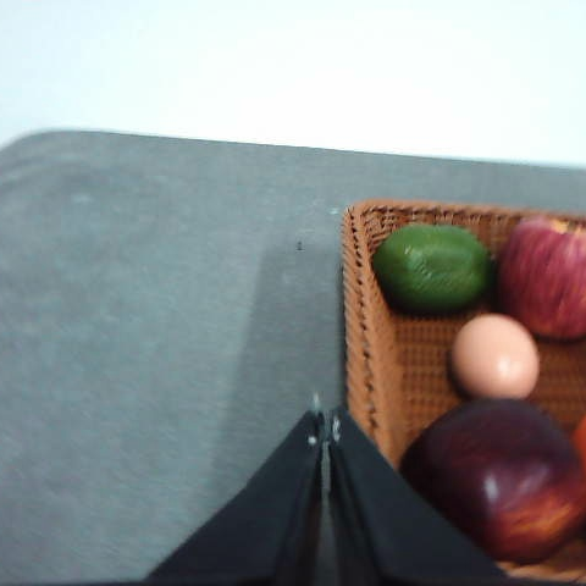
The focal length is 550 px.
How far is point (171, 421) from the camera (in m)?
0.289
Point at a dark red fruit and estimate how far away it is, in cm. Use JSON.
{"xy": [498, 475], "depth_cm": 19.3}
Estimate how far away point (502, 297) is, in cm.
36.2
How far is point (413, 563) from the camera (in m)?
0.071
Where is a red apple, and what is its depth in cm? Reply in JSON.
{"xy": [558, 277], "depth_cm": 32.8}
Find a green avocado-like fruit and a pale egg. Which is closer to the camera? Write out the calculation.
Green avocado-like fruit: pixel (430, 266), depth ≈ 34.6 cm
Pale egg: pixel (496, 358), depth ≈ 28.4 cm
Comparison: 28.4 < 34.6
Answer: pale egg
